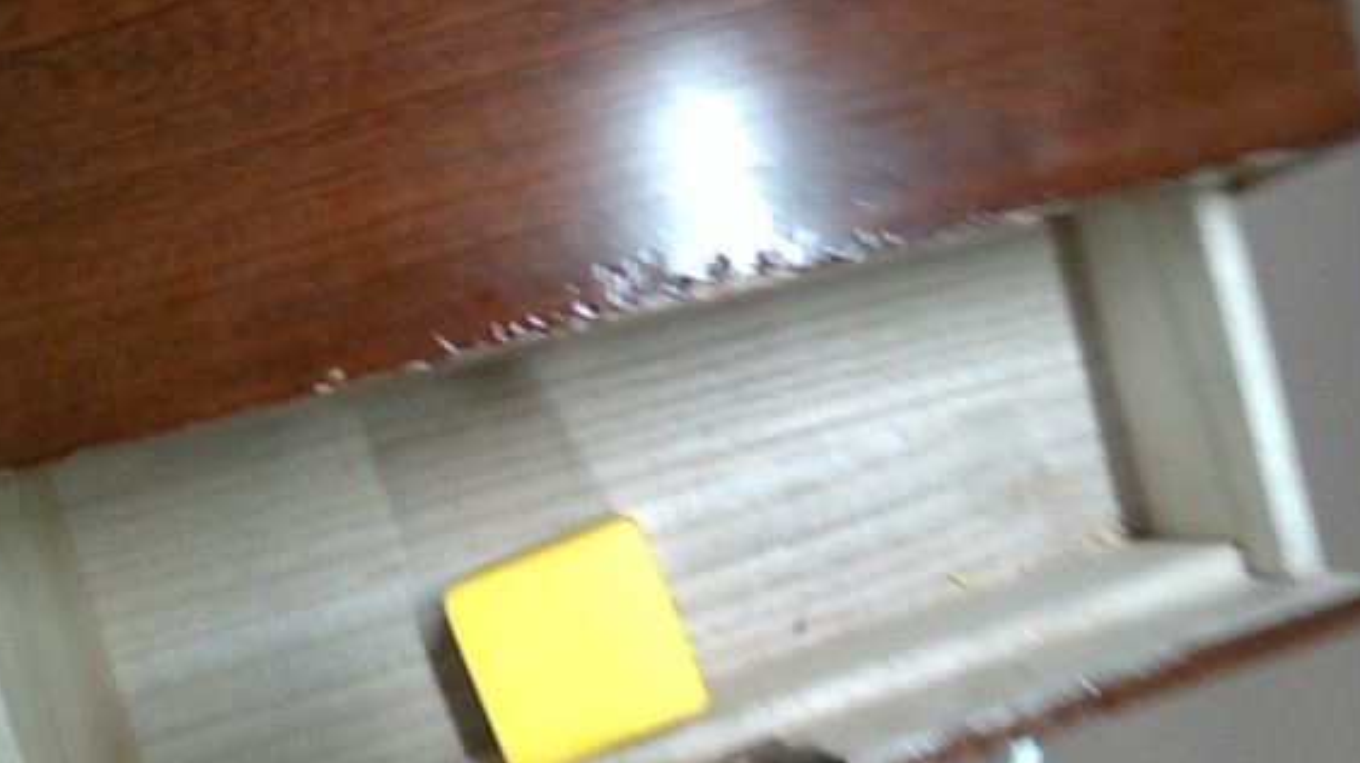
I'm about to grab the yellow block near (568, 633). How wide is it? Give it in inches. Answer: 1.9 inches
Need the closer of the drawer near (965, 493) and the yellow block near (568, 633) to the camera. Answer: The yellow block
